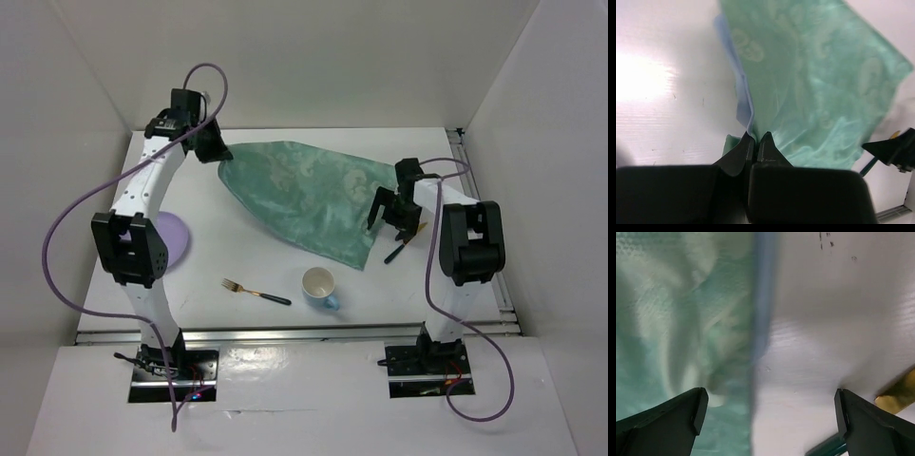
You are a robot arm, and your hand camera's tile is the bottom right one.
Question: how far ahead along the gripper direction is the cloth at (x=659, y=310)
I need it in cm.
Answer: 3 cm

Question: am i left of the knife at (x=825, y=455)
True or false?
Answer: True

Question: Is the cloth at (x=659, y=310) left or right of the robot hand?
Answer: Left

